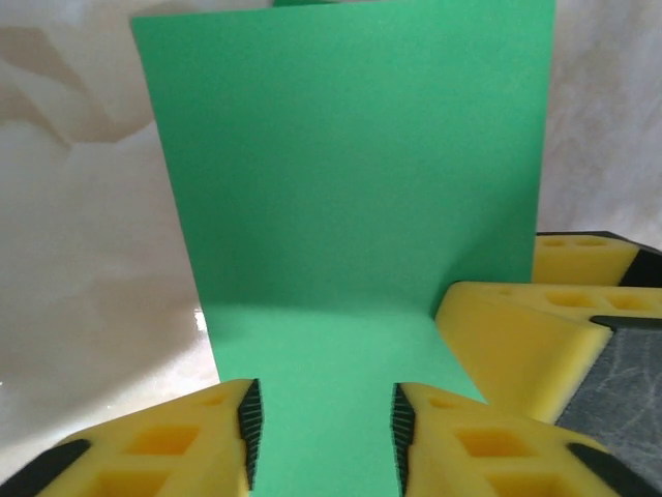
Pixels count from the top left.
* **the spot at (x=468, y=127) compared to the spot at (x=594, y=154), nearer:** the spot at (x=468, y=127)
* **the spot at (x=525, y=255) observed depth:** 11.8 cm
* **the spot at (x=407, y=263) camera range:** 11.2 cm
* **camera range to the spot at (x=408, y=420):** 8.3 cm
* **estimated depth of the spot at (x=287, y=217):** 10.1 cm
